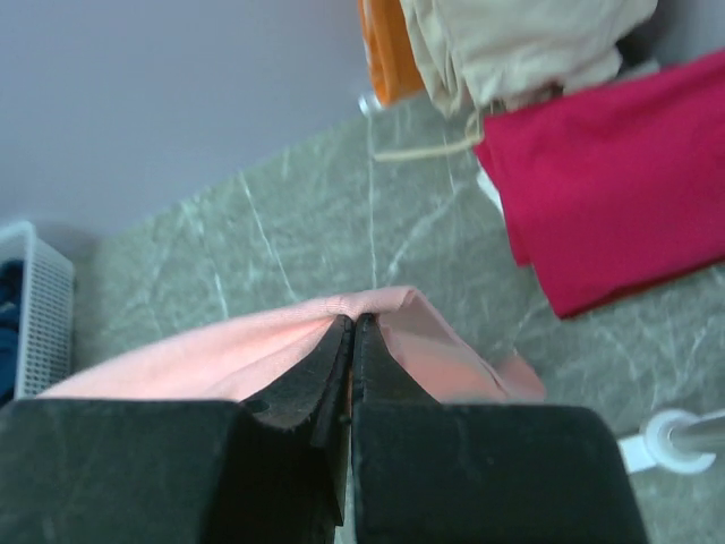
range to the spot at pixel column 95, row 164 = 67.0 cm
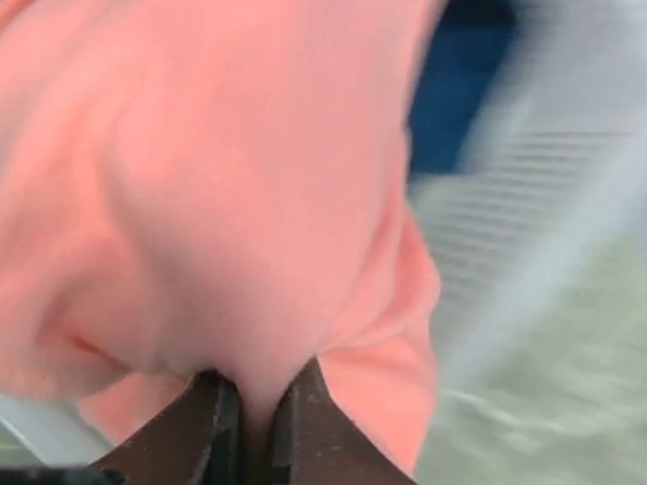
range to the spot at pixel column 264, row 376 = 11.5 cm
